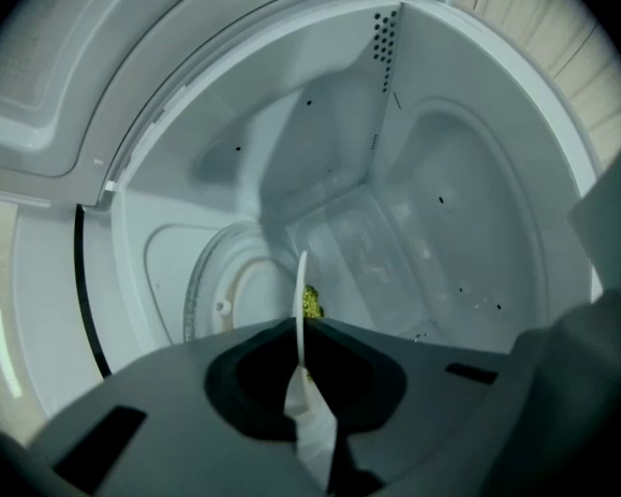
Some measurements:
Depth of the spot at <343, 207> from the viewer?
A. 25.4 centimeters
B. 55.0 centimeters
A
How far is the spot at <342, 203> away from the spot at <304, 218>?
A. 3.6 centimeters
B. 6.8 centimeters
B
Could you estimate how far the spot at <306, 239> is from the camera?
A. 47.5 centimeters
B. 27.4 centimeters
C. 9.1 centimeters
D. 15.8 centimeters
B
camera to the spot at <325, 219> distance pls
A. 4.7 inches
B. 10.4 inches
B
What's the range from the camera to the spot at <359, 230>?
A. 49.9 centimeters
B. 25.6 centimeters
B
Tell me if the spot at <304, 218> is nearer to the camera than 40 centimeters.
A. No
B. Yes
B
